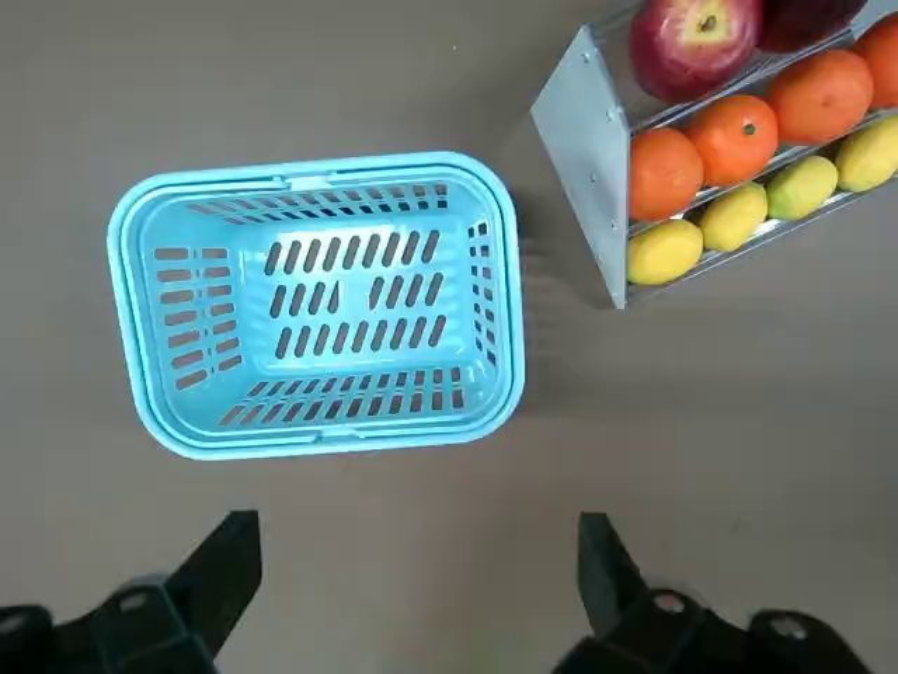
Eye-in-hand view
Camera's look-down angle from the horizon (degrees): 82 deg
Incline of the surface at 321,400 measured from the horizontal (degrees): 84 deg
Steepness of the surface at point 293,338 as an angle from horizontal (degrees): 2 deg
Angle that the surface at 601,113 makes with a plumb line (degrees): 0 deg
